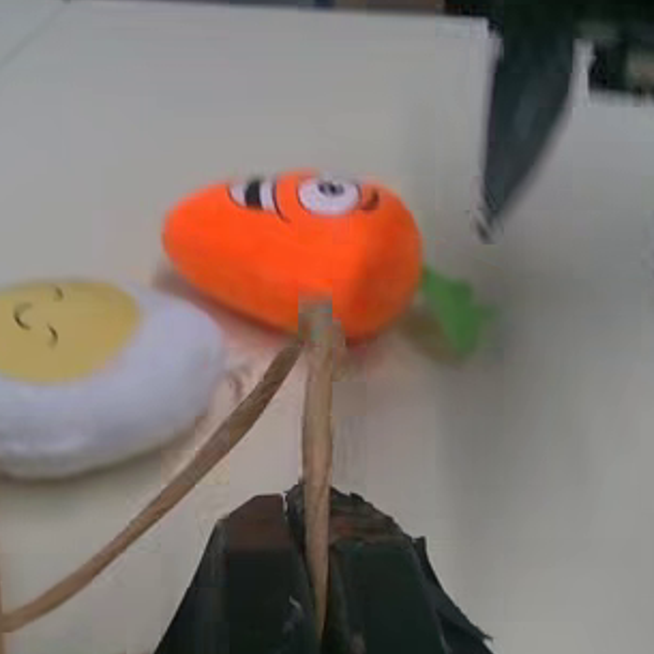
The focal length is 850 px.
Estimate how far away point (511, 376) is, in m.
0.277
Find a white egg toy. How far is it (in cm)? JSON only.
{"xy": [65, 376], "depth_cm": 22.9}
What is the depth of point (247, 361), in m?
0.288
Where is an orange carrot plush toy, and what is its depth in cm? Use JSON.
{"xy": [269, 245], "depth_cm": 27.4}
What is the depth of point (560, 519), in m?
0.234
